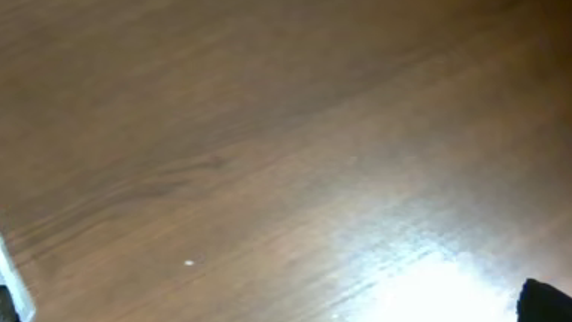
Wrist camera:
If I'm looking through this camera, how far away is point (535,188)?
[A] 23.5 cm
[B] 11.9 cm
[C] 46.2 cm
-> C
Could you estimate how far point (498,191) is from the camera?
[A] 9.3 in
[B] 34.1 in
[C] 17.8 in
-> C
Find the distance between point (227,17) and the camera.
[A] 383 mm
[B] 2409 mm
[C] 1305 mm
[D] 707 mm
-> A
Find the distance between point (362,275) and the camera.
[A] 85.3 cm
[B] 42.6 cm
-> B
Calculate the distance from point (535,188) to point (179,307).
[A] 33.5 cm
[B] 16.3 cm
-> A
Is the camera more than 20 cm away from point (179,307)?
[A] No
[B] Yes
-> B
